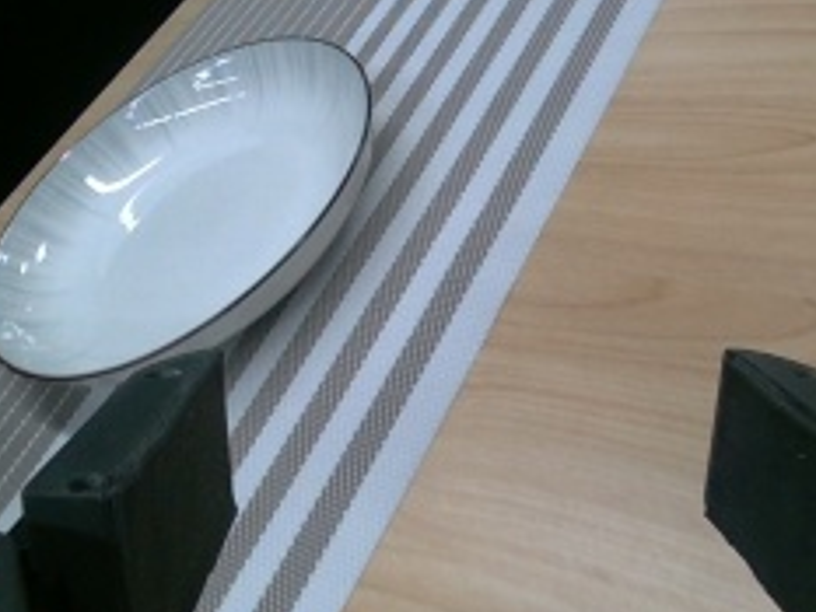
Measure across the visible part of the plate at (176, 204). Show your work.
Real span ≈ 17.0 cm
Edge pixels: (1, 358), (363, 76)
Span in pixels = √((363 - 1)² + (358 - 76)²) = 459 px
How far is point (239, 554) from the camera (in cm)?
22.2
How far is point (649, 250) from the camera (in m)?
0.225
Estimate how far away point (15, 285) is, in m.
0.316
